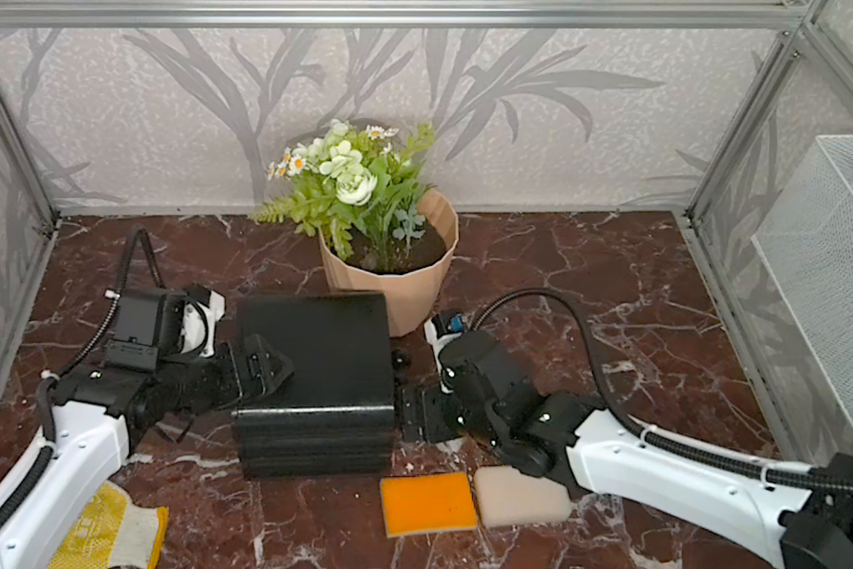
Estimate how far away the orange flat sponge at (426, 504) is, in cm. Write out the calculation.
Actual size ~ 11.8 cm
Edges: (382, 509), (471, 500)
Size in pixels = sqrt((471 - 382)**2 + (509 - 500)**2) = 89 px
Focal length ~ 680 px
Depth = focal length * actual size / size in pixels = 680 * 11.8 / 89 = 90.2 cm
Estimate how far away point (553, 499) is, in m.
0.890
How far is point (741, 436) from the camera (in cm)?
96.2
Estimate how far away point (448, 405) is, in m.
0.754
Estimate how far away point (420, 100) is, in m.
1.105
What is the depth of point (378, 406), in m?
0.781
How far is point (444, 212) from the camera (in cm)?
100.8
